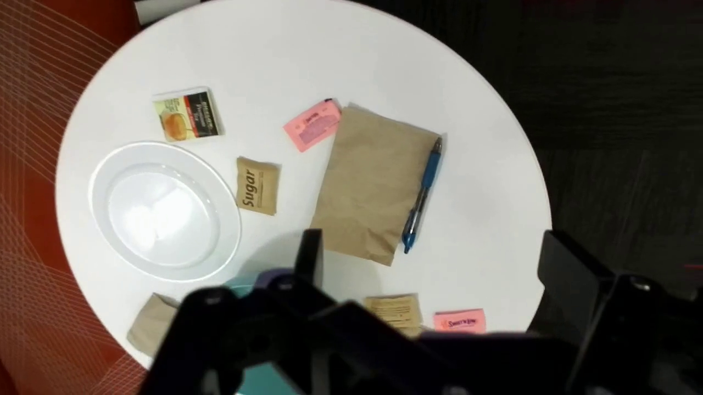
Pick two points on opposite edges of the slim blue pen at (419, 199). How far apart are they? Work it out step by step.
Actual size ≈ 13.1 cm
Opposite edges: (404, 250), (440, 137)
Size in the image = √((440 − 404)² + (250 − 137)²) = 119 px
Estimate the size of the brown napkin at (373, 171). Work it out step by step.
Actual size ≈ 15.6 cm
Opposite edges: (347, 254), (391, 119)
Size in the image = √((391 − 347)² + (254 − 119)²) = 142 px
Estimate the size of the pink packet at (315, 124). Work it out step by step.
Actual size ≈ 5.9 cm
Opposite edges: (291, 139), (338, 110)
Size in the image = √((338 − 291)² + (139 − 110)²) = 55 px
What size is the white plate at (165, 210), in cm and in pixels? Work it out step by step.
Actual size ≈ 18.0 cm
Opposite edges: (109, 154), (221, 266)
Size in the image = √((221 − 109)² + (266 − 154)²) = 158 px
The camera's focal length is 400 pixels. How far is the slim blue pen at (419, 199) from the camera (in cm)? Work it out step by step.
Distance from the camera = focal length × actual size / size in the image = 400 × 13.1 / 119 = 44.0 cm
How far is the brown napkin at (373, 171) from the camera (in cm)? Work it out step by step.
Distance from the camera = focal length × actual size / size in the image = 400 × 15.6 / 142 = 43.9 cm
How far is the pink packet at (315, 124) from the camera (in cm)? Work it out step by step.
Distance from the camera = focal length × actual size / size in the image = 400 × 5.9 / 55 = 42.9 cm
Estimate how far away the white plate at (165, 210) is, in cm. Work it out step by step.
Distance from the camera = focal length × actual size / size in the image = 400 × 18.0 / 158 = 45.6 cm
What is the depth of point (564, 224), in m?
1.236
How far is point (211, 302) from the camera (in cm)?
10.4
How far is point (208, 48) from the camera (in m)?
0.400
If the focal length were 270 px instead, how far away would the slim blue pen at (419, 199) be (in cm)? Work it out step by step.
Distance from the camera = focal length × actual size / size in the image = 270 × 13.1 / 119 = 29.7 cm
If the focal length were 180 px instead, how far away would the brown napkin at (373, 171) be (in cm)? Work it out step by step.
Distance from the camera = focal length × actual size / size in the image = 180 × 15.6 / 142 = 19.8 cm
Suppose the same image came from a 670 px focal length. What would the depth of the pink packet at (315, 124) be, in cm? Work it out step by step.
Distance from the camera = focal length × actual size / size in the image = 670 × 5.9 / 55 = 71.9 cm
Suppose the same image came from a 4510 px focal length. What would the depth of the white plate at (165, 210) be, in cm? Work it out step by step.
Distance from the camera = focal length × actual size / size in the image = 4510 × 18.0 / 158 = 513.8 cm
